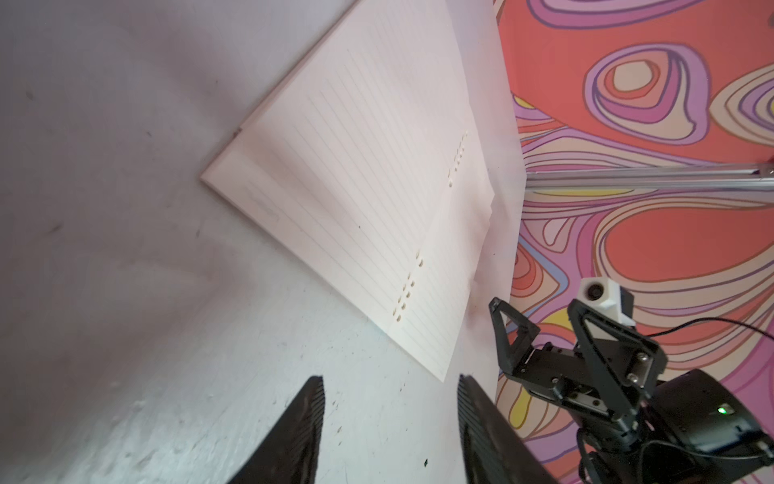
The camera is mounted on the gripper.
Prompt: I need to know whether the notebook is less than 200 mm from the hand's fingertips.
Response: yes

